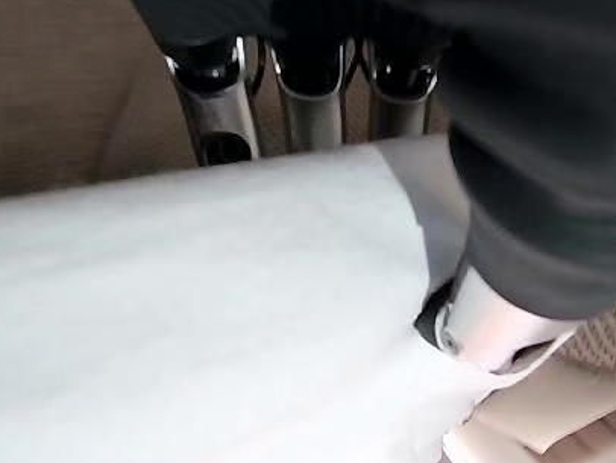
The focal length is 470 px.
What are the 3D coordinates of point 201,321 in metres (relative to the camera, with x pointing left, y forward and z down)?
(0.029, 0.128, 0.024)

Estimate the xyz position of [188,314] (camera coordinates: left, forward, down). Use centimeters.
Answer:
(3.2, 12.8, 2.3)

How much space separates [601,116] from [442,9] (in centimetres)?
2.9

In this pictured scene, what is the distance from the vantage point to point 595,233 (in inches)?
3.49

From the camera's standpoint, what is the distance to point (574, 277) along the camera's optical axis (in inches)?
3.85

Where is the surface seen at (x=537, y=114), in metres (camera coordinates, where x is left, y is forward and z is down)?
(-0.036, 0.077, -0.018)

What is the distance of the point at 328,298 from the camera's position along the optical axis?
0.125m

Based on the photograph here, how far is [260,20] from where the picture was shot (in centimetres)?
12.3

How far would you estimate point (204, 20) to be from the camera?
0.417 ft

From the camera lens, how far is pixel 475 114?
8.5cm

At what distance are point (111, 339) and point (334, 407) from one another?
6.7 cm

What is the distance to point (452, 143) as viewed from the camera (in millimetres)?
103

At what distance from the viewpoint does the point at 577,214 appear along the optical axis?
8.7cm

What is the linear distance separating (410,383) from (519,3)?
0.358 feet

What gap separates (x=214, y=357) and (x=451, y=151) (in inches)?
3.15

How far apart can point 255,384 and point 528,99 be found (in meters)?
0.093

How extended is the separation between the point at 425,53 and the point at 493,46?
5.5 cm

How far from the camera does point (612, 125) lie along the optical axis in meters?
0.069
